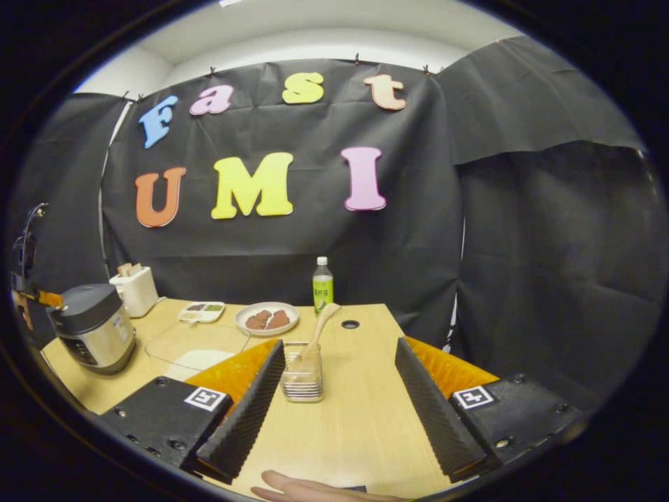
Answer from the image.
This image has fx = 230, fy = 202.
distance camera the spot at pixel (x=242, y=269)
Report lengths in mm. Roughly 879 mm
In this picture, how far from the camera is the spot at pixel (x=197, y=192), in mm? Roughly 820 mm
Depth estimate for the wooden spoon at (x=320, y=328), please. Report lengths in mm. Roughly 388 mm
Depth estimate for the table at (x=350, y=417), please. Report lengths in mm. Roughly 275 mm
depth of the spot at pixel (x=246, y=220)
Report lengths in mm. Roughly 871 mm
Please identify which of the spot at pixel (x=477, y=311) and the spot at pixel (x=444, y=275) is nearest the camera. The spot at pixel (x=477, y=311)
Roughly how far is the wooden spoon at (x=320, y=328) from the spot at pixel (x=477, y=311) in the actual scene, in mm? Roughly 755 mm
